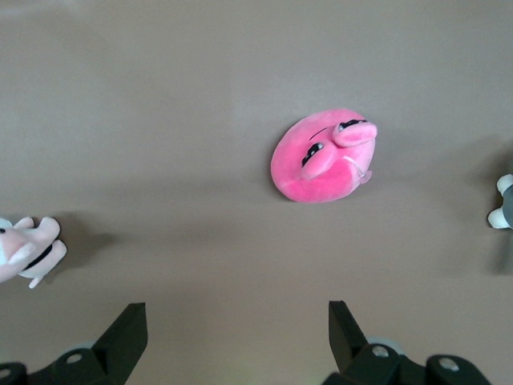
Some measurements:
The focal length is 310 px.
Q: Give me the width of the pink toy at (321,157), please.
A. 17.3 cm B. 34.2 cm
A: A
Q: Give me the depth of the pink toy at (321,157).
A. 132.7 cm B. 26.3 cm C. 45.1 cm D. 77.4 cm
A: C
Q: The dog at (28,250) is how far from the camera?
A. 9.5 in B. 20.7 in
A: B
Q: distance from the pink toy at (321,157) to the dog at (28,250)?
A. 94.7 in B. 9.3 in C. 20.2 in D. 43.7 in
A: C
